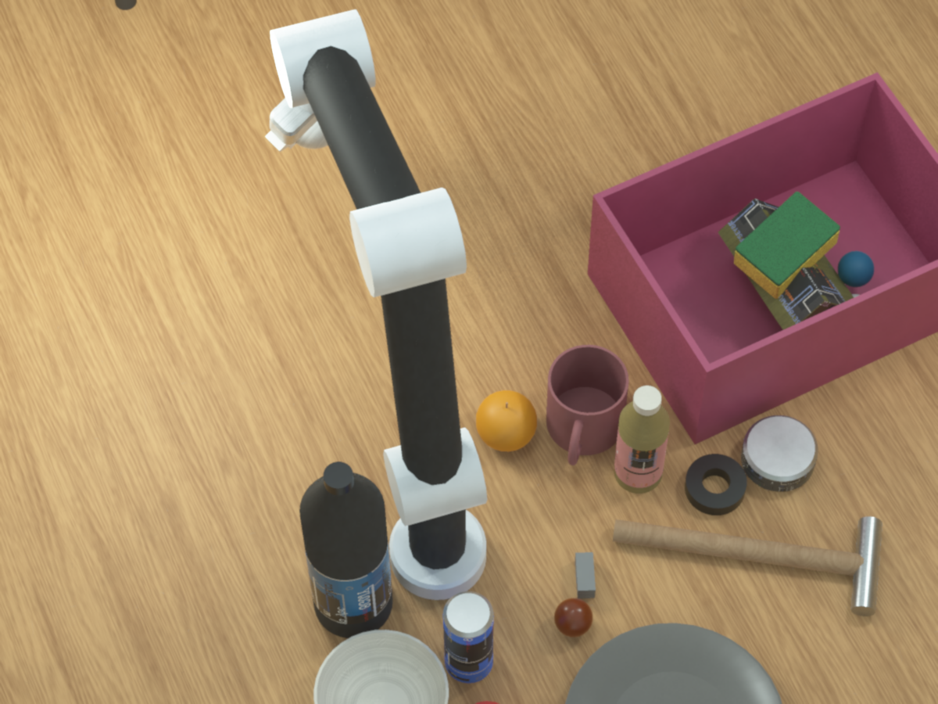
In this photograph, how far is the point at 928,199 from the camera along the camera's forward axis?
2.752 metres

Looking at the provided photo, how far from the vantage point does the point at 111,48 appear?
2.992 meters

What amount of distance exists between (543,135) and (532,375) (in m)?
0.342

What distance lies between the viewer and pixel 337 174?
2.893m

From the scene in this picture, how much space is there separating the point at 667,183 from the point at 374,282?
0.665 metres

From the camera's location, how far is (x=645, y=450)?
257.9cm

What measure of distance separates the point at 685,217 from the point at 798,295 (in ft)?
0.644

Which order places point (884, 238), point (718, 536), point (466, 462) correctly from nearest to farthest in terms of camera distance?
point (466, 462) → point (718, 536) → point (884, 238)

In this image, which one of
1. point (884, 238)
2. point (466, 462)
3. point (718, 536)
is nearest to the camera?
point (466, 462)

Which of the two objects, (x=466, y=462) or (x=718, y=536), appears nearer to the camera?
(x=466, y=462)

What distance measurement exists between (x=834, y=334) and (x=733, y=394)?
0.132 meters

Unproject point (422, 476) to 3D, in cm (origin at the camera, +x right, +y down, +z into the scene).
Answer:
(-4.8, 12.8, 241.2)

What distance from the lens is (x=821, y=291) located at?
267.3cm

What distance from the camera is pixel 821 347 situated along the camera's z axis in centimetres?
264.9

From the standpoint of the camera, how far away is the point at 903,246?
2.832 metres

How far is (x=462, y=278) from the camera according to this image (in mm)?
2817

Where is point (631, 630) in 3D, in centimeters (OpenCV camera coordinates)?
(17.8, 30.4, 256.7)

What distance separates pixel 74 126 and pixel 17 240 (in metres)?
0.178

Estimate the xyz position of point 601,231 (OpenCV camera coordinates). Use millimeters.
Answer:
(152, -139, 2697)

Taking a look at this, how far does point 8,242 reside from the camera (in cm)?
284.6

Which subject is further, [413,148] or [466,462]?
[413,148]

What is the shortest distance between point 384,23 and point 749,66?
46.8 centimetres
